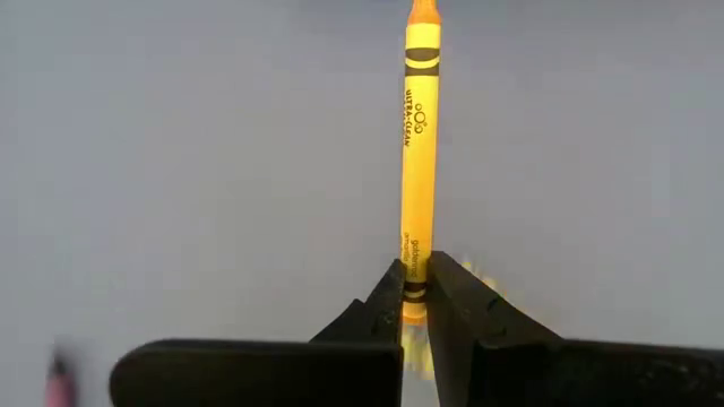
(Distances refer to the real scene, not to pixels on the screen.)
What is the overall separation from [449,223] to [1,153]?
8.20 inches

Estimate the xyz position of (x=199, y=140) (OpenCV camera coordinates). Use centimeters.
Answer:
(-7.6, -3.1, 16.8)

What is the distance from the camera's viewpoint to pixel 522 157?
0.539ft

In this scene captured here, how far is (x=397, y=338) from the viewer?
0.060 metres

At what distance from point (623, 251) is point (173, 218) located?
197 mm

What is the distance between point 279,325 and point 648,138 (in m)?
0.184

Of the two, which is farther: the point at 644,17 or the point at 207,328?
the point at 644,17

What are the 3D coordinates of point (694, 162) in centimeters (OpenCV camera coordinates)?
(14.7, -2.0, 16.3)

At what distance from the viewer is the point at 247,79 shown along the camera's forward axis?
173mm

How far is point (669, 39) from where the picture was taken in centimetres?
17.3

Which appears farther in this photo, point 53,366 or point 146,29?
point 146,29

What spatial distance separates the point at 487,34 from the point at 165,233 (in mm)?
175

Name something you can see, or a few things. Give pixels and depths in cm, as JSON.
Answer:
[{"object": "yellow crayon", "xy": [417, 147], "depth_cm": 9.0}, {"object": "stick", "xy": [415, 271], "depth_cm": 9.3}]

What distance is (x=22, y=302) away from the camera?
0.157 metres

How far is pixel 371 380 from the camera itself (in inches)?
1.37

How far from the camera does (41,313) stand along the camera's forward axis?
0.156m

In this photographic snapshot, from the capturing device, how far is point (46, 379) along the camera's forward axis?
0.152 metres
